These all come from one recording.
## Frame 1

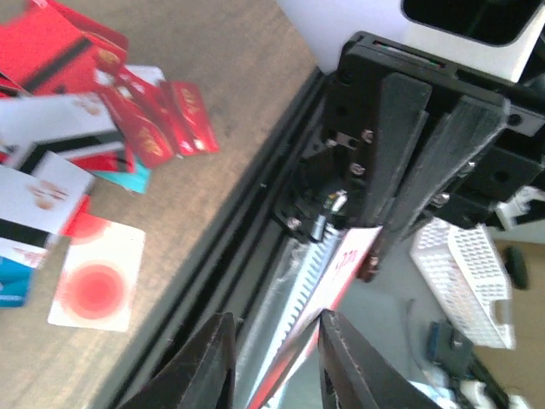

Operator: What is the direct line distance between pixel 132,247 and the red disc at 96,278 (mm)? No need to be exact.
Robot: Estimated: 39 millimeters.
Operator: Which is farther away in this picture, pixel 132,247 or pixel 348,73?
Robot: Pixel 132,247 lies farther out.
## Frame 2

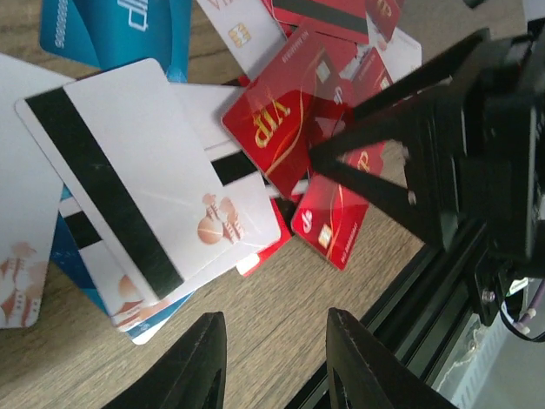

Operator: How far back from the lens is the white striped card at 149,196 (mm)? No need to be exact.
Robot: 137 millimeters or so.
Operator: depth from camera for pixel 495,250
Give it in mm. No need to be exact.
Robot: About 127 millimeters.
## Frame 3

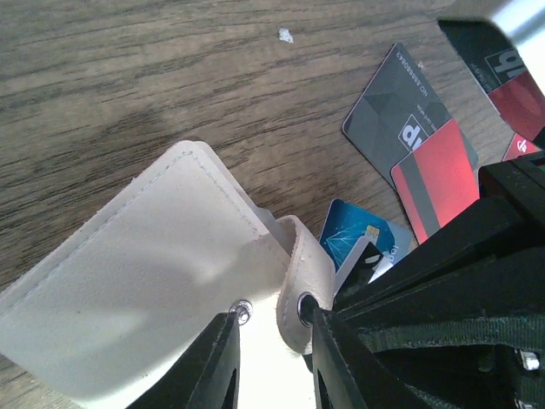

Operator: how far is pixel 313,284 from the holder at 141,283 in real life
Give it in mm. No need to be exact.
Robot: Around 50 millimeters, point to point.
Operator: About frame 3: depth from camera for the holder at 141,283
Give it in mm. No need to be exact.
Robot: Looks like 94 millimeters.
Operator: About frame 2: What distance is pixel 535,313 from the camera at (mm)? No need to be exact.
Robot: 404 millimeters.
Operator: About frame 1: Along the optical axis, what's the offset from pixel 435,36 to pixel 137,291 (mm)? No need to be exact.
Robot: 139 millimeters behind.
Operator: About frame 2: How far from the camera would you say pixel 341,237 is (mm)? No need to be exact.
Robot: Roughly 206 millimeters from the viewpoint.
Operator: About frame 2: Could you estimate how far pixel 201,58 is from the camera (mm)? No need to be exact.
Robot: I'd estimate 155 millimeters.
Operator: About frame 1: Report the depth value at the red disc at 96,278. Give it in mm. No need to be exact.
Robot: The depth is 268 millimeters.
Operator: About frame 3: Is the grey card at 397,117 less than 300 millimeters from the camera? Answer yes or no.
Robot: Yes
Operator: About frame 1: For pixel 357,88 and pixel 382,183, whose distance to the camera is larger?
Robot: Looks like pixel 357,88.
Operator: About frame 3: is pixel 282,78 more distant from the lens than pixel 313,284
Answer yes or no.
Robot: Yes
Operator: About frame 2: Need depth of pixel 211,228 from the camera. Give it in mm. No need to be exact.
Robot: Its depth is about 153 millimeters.
